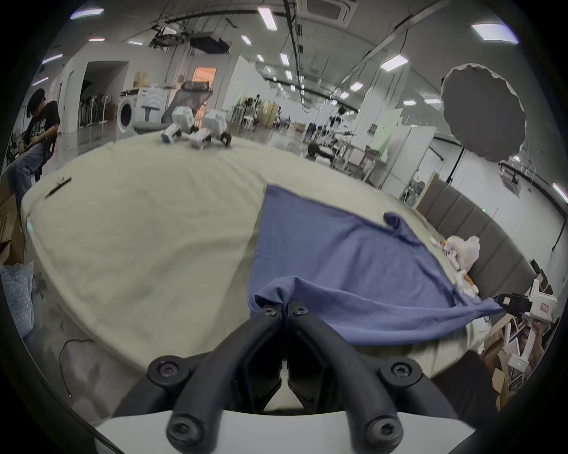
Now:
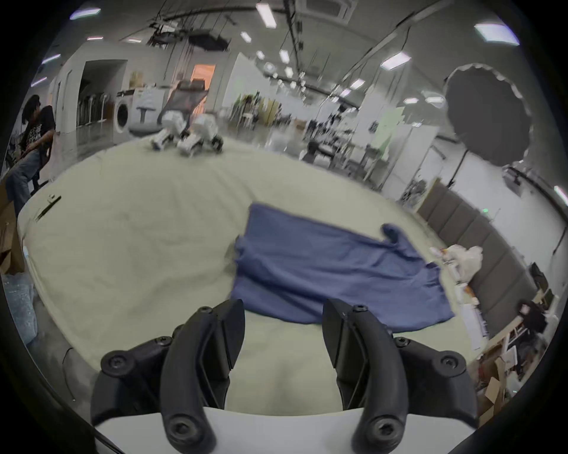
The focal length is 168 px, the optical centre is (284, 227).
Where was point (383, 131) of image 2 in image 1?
[382, 132]
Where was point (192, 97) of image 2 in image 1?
[195, 98]
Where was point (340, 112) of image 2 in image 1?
[339, 114]
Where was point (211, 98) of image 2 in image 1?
[212, 101]
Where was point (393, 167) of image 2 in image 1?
[392, 168]
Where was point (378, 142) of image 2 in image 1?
[377, 143]
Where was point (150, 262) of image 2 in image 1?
[171, 230]
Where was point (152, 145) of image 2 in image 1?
[163, 138]
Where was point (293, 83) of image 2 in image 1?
[292, 87]
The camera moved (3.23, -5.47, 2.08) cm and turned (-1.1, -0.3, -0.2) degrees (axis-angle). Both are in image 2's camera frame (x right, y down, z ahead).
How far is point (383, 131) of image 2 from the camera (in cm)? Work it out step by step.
Same point in image 1: (382, 132)
Lens distortion: too large to triangulate
Depth ≈ 321.2 cm
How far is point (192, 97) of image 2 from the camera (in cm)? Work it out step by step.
Same point in image 1: (195, 98)
Lens distortion: too large to triangulate
Depth ≈ 129.9 cm
